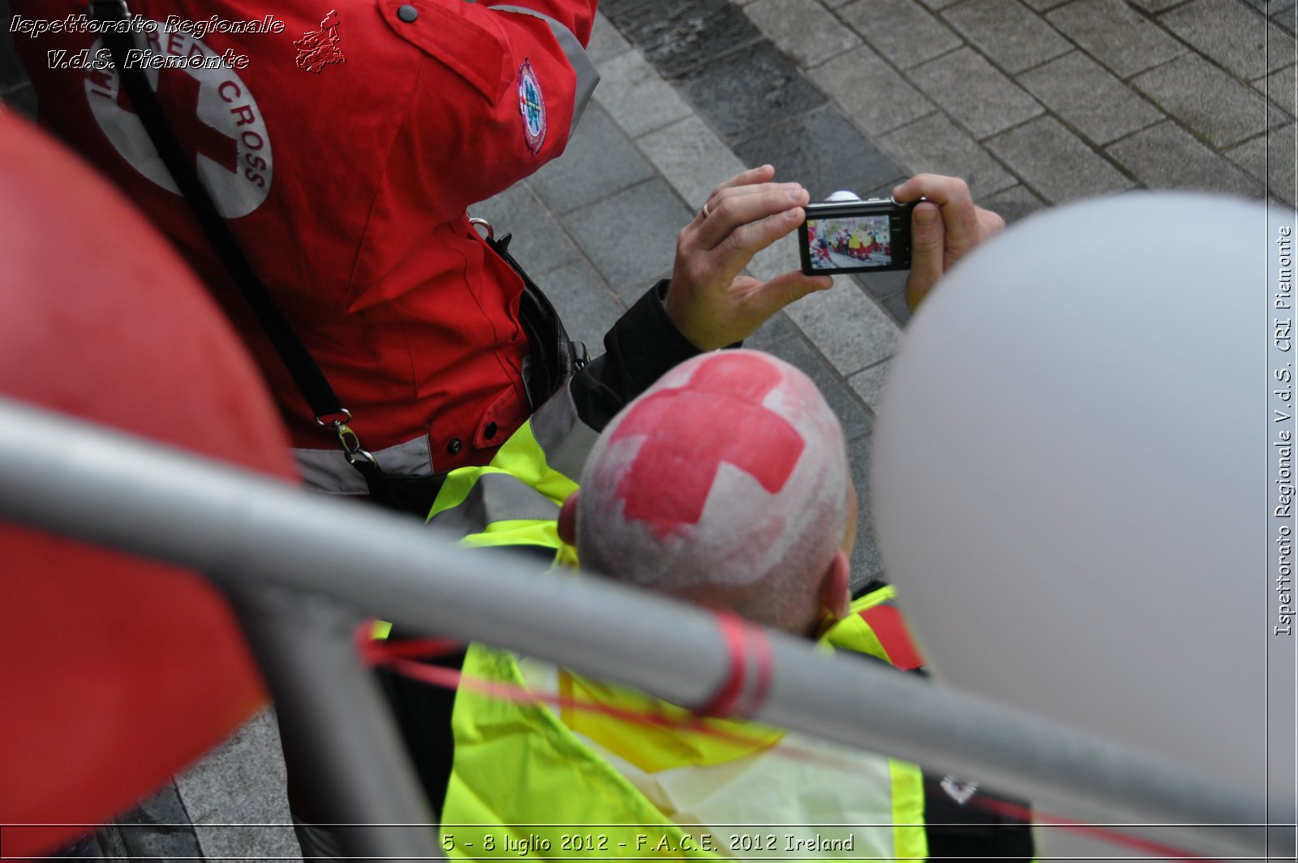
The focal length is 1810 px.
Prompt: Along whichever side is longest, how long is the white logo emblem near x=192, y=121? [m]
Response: 0.17 m.

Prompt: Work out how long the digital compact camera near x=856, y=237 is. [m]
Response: 0.10 m.

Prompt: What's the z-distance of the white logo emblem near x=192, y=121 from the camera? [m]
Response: 1.37 m.

